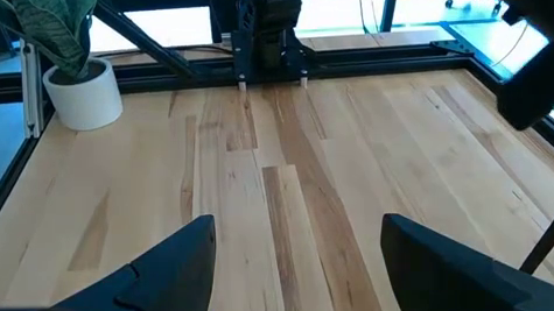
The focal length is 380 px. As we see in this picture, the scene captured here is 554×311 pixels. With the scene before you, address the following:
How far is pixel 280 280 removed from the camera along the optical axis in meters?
0.360

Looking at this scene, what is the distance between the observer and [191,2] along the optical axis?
0.932 m

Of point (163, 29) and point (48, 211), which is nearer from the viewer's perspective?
point (48, 211)

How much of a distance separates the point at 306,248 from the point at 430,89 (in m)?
0.397

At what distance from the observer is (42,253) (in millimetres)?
381

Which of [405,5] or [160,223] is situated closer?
[160,223]

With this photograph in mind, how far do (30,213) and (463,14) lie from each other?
3.560 m

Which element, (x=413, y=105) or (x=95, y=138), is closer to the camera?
(x=95, y=138)

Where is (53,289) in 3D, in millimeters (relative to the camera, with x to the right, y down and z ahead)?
(-213, 127, 349)

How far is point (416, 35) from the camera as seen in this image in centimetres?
77.8

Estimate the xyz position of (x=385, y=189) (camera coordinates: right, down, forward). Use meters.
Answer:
(0.130, 0.041, 0.456)

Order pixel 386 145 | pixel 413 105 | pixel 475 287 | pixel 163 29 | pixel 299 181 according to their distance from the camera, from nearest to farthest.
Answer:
pixel 475 287, pixel 299 181, pixel 386 145, pixel 413 105, pixel 163 29

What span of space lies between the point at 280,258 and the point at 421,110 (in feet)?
1.147

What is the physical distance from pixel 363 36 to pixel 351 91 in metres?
0.208

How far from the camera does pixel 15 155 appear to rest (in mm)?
508

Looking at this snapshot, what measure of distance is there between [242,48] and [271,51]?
0.220 feet

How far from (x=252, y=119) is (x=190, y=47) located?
265 mm

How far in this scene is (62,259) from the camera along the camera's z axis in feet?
1.234

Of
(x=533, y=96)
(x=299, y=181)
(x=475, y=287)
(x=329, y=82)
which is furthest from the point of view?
(x=329, y=82)

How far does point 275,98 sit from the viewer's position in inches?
24.29

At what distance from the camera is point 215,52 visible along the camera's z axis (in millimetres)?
717

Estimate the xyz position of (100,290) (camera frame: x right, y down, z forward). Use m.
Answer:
(-0.030, 0.023, 0.062)

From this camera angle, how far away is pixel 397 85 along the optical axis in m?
0.649
